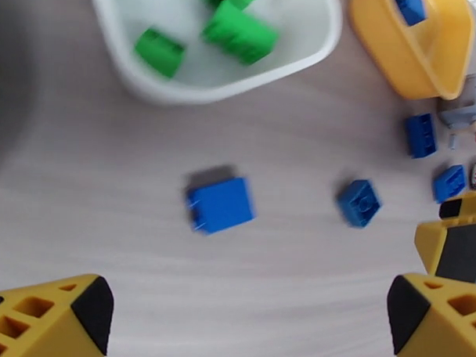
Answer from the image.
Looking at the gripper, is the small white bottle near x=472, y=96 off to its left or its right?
right

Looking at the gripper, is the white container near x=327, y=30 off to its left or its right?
right

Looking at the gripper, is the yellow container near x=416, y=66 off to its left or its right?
right

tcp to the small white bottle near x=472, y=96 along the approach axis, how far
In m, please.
0.27m

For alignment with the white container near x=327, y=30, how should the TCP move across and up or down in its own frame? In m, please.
right: 0.06m and up: 0.05m

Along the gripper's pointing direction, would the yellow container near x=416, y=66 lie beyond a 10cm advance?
yes

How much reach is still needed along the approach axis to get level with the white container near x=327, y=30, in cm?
18cm

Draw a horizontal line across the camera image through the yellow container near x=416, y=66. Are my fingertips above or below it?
below

